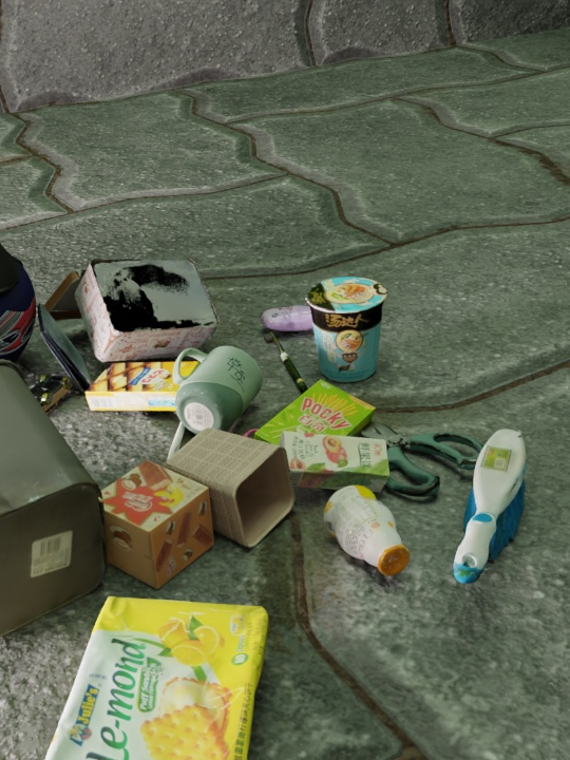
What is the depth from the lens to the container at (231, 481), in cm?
106.9
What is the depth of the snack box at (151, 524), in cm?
102.9
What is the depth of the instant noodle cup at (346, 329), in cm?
133.3
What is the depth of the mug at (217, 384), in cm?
125.1
